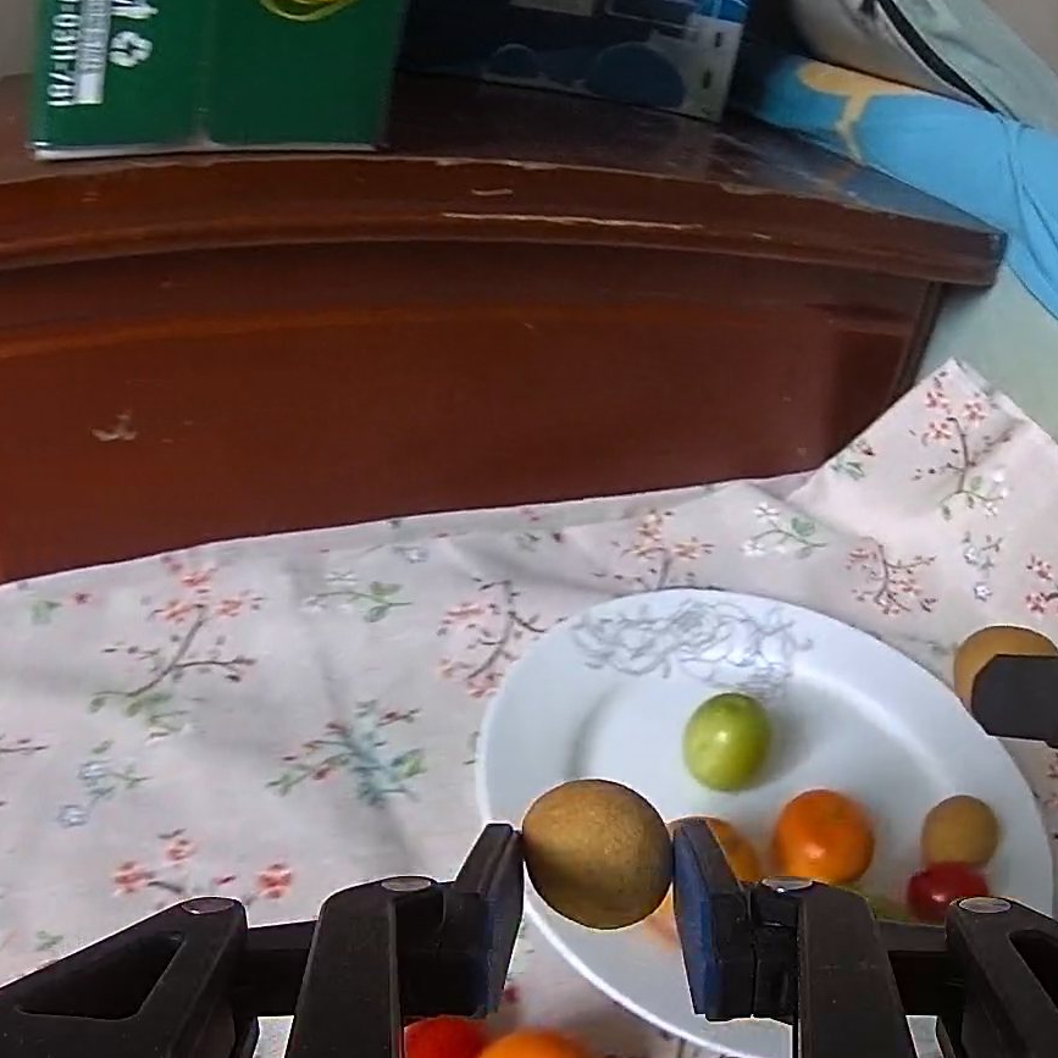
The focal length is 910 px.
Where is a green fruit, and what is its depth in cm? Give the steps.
Position in the image: (725, 740)
Edges: (727, 693), (727, 791)
Size in the image = 791 - 693 = 98 px
Real size ≈ 3.3 cm
Depth = focal length × real size / size in the image = 910 × 3.3 / 98 = 30.6 cm
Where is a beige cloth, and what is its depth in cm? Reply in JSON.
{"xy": [114, 709], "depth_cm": 28.0}
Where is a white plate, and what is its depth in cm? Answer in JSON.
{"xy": [860, 686], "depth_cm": 35.9}
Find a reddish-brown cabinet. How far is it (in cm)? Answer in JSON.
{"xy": [385, 369], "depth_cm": 32.4}
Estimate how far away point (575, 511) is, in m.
0.408
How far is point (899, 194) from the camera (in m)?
0.411
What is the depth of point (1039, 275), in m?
0.389
